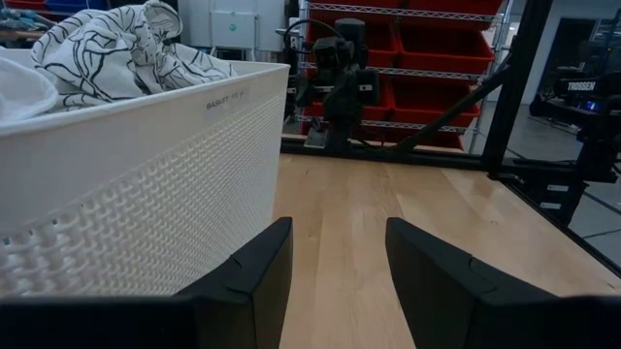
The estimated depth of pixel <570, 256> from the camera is forty-two centimetres.
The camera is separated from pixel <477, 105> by seventy-six centimetres.
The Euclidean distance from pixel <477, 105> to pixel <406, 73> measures twenty centimetres.
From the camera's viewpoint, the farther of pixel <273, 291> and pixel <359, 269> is pixel <359, 269>.
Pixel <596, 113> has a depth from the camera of sixty-four centimetres.
